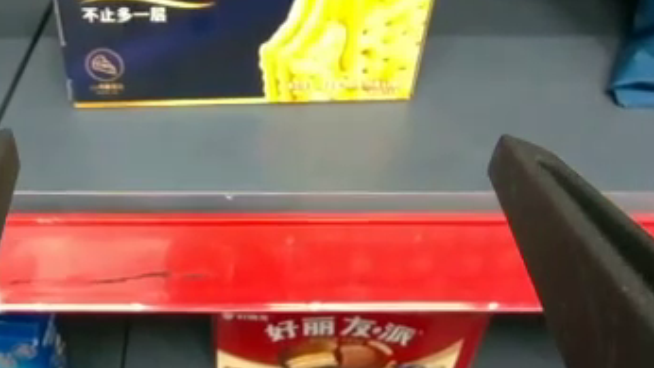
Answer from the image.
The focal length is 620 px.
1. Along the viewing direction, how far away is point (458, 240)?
266 millimetres
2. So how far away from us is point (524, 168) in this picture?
123 millimetres
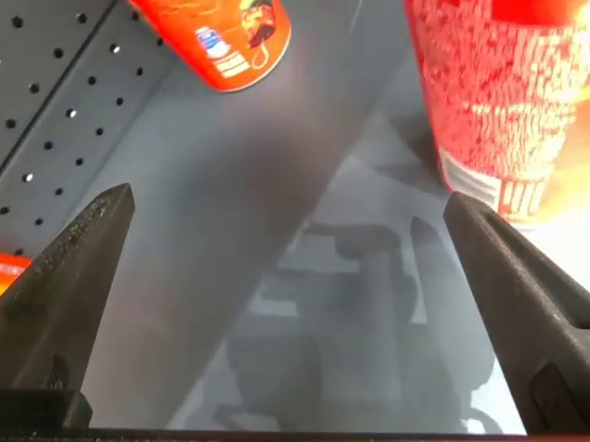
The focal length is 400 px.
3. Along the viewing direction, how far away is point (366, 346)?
173 millimetres
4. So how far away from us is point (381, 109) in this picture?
207 millimetres
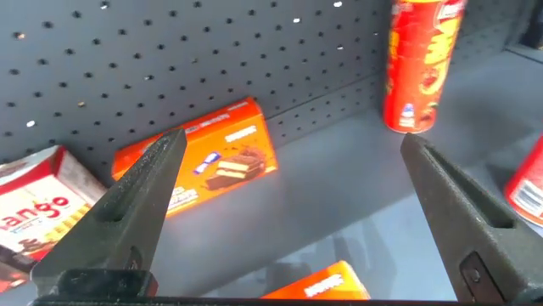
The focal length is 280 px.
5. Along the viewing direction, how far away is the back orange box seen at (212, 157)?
324 millimetres
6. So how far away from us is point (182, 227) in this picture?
347 millimetres
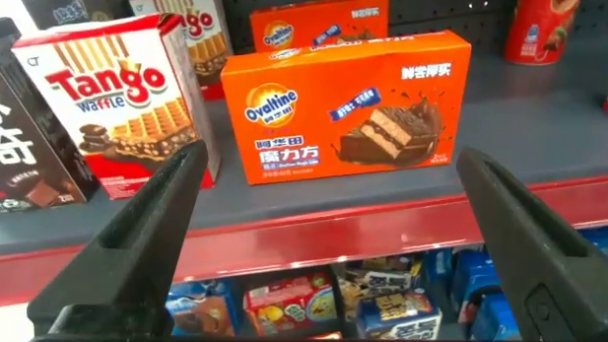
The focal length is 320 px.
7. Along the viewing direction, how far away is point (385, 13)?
404 millimetres
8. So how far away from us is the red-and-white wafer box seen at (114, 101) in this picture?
222 millimetres
